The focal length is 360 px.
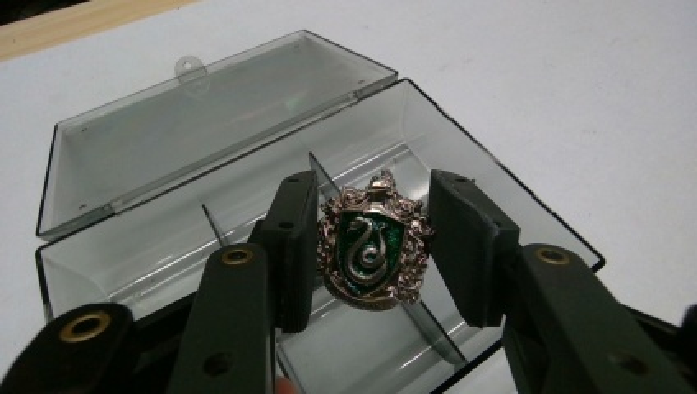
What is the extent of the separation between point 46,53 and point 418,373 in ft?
1.158

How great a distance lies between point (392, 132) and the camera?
0.734ft

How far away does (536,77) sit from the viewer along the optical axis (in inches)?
9.89

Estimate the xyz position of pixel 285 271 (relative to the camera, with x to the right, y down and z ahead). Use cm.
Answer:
(-1.3, 1.5, 7.3)

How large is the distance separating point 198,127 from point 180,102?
0.100ft

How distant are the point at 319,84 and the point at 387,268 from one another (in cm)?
18.1

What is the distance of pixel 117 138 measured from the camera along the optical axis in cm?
22.6

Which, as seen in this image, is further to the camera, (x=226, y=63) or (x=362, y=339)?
(x=226, y=63)

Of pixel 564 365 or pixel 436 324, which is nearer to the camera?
pixel 564 365

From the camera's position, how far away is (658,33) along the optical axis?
0.273 metres

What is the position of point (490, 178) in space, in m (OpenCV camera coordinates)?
(0.066, -0.009, 0.167)

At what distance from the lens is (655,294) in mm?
172

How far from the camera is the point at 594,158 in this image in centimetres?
21.4

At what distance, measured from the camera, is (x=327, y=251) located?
9.1 cm

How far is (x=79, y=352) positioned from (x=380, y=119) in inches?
7.46

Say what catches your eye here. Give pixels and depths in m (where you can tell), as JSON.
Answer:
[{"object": "metal crest badge", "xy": [372, 250], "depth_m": 0.088}, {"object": "clear plastic compartment box", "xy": [247, 164]}]

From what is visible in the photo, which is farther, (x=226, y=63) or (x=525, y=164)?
(x=226, y=63)

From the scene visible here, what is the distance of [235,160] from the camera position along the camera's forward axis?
16.9cm
